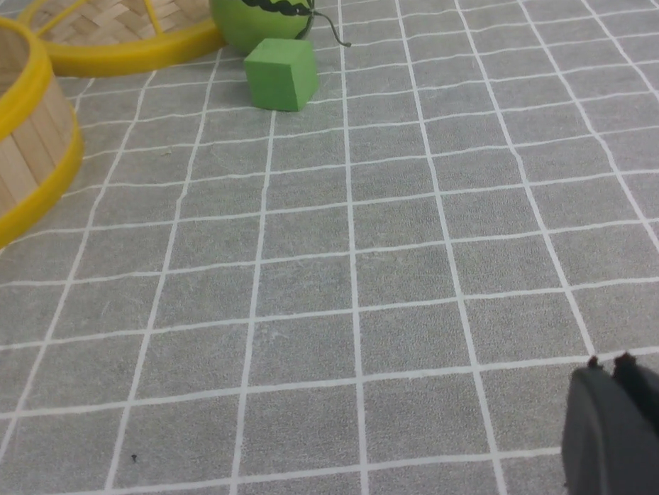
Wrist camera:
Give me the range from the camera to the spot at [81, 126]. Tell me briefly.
That's 0.450 m.
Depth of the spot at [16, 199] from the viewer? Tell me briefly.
The depth is 0.364 m.
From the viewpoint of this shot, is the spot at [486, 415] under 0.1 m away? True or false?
false
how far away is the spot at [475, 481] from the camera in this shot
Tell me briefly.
Depth: 0.227 m.
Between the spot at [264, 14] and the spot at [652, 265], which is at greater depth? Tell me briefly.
The spot at [264, 14].
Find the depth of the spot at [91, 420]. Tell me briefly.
Approximately 0.270 m.
